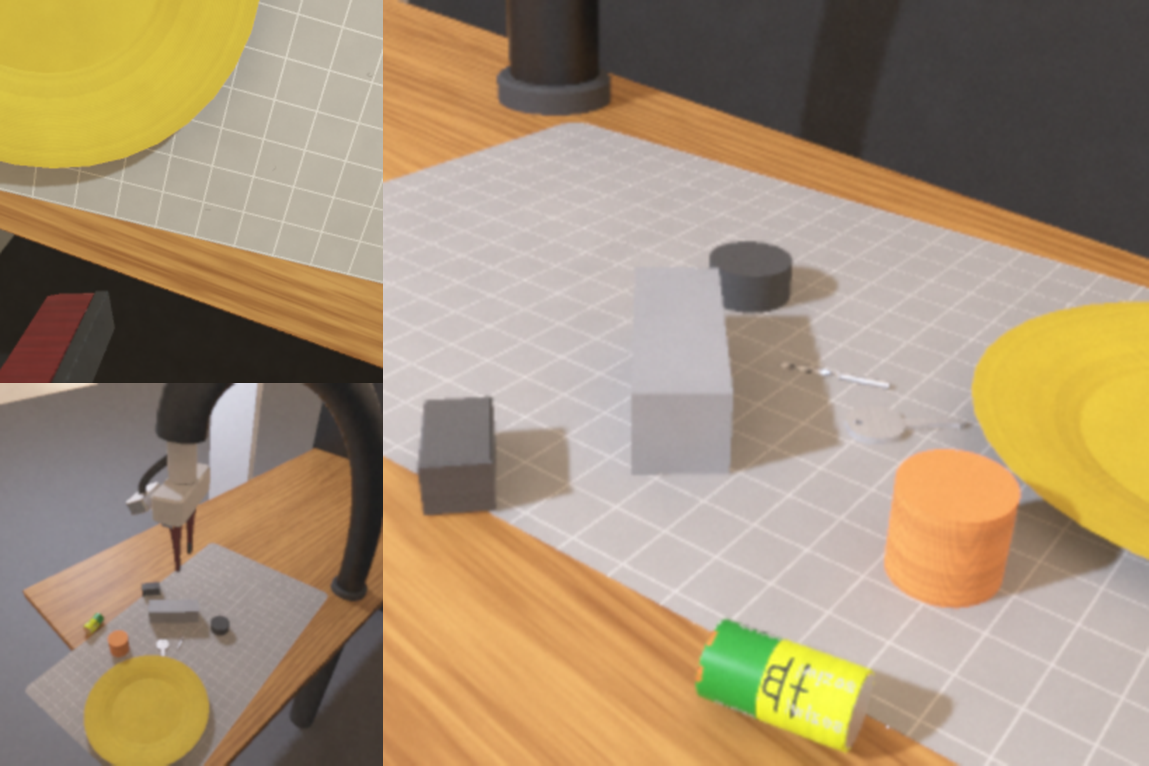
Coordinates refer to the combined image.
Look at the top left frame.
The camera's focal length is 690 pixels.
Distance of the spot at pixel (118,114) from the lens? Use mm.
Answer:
I'd say 390 millimetres.
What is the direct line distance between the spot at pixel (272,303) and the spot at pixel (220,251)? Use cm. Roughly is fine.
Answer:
~5 centimetres
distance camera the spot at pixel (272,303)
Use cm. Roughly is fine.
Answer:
Estimated at 45 centimetres.
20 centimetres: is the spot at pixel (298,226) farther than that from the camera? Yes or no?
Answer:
Yes.
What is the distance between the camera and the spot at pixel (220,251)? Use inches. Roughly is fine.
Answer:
The spot at pixel (220,251) sits about 17 inches away.
